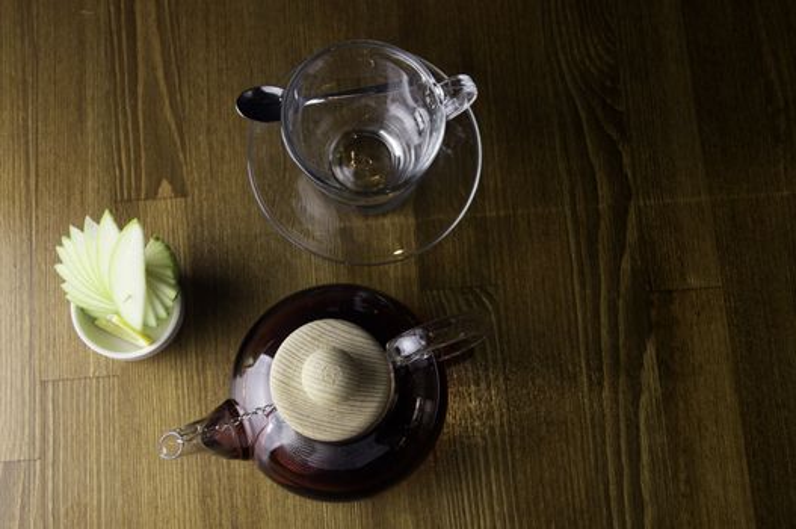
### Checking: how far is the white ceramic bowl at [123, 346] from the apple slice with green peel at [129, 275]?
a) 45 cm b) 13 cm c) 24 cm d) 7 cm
d) 7 cm

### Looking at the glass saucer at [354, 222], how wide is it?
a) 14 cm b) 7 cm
a) 14 cm

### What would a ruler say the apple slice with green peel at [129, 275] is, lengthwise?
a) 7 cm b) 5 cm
a) 7 cm

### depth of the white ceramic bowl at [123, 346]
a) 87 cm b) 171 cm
a) 87 cm

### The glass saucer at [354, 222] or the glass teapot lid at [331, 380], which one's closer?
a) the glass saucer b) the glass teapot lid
b) the glass teapot lid

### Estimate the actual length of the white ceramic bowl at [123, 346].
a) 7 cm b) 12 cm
a) 7 cm

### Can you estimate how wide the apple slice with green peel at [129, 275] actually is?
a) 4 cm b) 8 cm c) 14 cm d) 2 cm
d) 2 cm

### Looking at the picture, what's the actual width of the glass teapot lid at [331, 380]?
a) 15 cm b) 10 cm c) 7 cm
c) 7 cm

